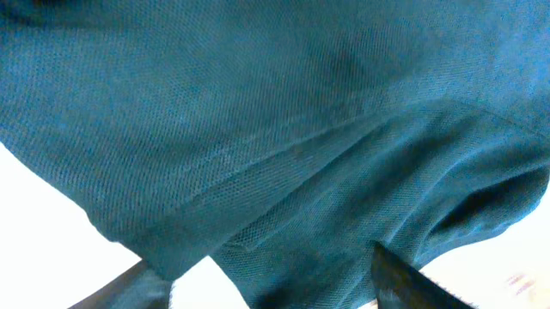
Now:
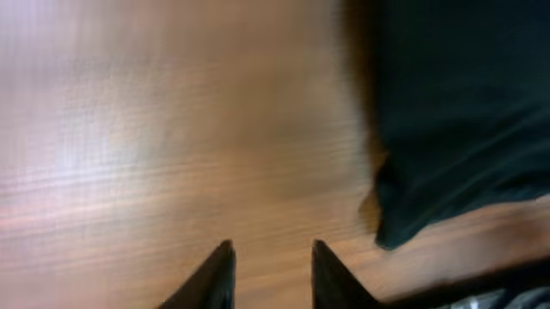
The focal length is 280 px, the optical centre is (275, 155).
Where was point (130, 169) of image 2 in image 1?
out of view
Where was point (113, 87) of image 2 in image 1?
out of view
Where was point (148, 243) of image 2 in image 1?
out of view
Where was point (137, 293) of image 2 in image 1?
out of view
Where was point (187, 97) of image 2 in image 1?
out of view
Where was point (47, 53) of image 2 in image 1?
out of view
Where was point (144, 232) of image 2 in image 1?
out of view
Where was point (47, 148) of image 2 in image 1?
out of view
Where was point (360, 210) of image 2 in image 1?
out of view
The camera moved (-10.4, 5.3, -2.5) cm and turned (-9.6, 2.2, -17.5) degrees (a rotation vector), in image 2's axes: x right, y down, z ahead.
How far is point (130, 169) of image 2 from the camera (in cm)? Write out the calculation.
In image 1: out of view, so can't triangulate
Depth by eye ≈ 12.8 cm
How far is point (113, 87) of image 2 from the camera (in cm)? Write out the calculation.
In image 1: out of view, so can't triangulate
Depth by eye ≈ 10.6 cm
